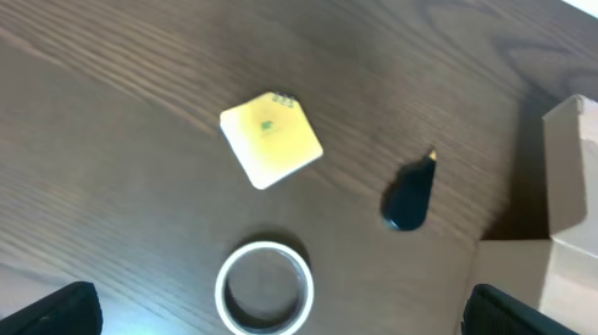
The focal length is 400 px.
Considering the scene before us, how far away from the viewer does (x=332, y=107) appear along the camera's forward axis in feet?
1.425

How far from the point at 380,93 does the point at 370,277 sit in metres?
0.200

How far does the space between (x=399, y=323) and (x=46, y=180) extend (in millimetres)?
375

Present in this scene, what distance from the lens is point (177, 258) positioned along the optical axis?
37.5cm

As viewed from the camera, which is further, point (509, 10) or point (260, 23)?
point (509, 10)

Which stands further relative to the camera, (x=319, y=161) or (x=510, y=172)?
(x=510, y=172)

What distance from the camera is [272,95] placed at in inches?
15.97

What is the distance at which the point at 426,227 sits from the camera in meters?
0.433

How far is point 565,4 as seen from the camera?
524mm

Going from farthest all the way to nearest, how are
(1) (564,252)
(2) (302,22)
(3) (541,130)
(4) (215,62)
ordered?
1. (3) (541,130)
2. (2) (302,22)
3. (4) (215,62)
4. (1) (564,252)

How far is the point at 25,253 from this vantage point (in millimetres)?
348

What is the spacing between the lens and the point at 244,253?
1.249 feet

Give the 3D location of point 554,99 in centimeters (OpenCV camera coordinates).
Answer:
(31.0, -8.3, 49.5)

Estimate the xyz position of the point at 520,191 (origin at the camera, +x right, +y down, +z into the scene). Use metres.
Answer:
(0.252, 0.028, 0.463)

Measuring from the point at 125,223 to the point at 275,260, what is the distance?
0.491 feet

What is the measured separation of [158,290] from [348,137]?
247 mm

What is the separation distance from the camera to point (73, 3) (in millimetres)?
396

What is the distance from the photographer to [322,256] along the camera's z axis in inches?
15.93

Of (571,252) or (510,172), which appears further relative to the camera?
(510,172)

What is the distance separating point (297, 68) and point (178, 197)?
18.7 cm

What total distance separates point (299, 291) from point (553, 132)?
292mm

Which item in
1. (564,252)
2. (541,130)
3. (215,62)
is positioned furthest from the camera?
(541,130)

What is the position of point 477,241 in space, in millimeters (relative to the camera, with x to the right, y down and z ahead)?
(195, 81, 442)
